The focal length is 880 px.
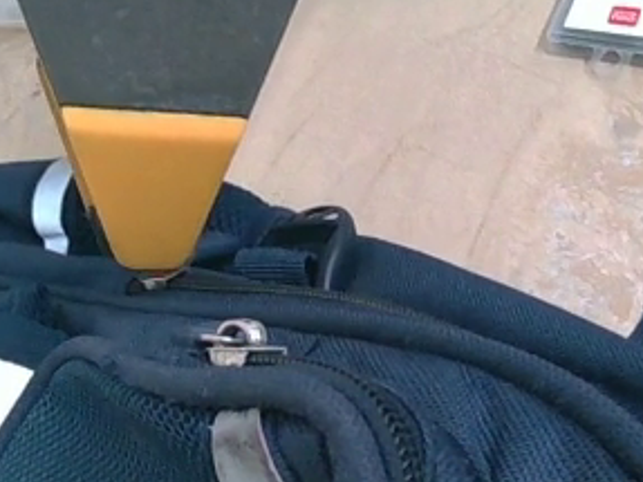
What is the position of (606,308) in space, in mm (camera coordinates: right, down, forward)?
(96, 23, 292)

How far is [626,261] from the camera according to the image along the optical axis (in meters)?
0.303

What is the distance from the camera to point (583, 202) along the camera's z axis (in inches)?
12.75

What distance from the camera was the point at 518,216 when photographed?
1.067 feet

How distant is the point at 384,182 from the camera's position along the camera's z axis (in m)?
0.349

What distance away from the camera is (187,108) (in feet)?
0.615

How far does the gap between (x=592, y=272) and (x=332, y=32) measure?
0.582 feet

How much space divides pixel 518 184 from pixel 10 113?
240mm

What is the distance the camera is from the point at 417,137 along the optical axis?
1.184 ft

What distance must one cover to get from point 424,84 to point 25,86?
0.193m

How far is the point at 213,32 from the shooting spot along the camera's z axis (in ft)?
0.612

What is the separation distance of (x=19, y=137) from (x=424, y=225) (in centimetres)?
19.7

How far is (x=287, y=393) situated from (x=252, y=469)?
1.4cm

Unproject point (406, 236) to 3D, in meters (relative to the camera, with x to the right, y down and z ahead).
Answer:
(0.032, -0.001, 0.331)

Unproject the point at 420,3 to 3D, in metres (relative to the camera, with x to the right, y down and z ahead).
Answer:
(0.046, -0.108, 0.416)

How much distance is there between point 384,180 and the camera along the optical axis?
35.0 centimetres

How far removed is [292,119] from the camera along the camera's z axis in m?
0.382
